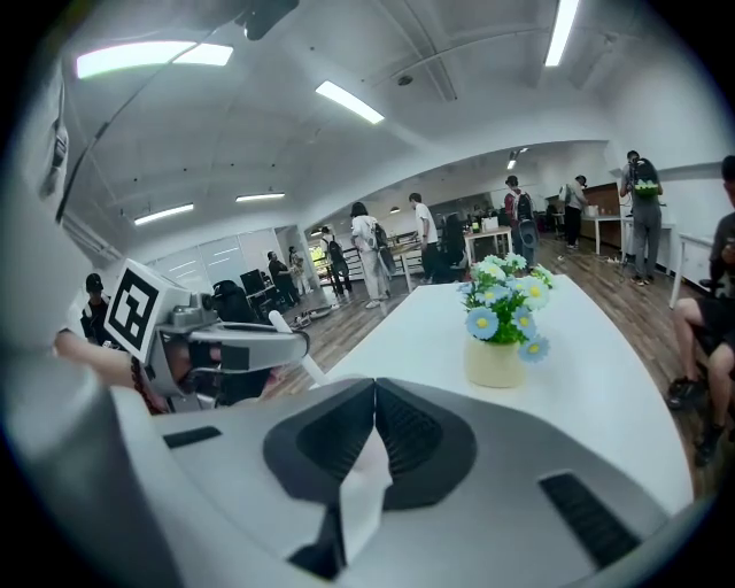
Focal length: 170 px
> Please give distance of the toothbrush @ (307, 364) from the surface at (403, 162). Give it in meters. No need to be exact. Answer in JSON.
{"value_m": 4.2}
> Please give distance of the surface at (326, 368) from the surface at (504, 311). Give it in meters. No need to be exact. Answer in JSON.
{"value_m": 1.7}
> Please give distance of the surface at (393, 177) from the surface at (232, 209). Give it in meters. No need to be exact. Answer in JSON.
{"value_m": 4.3}
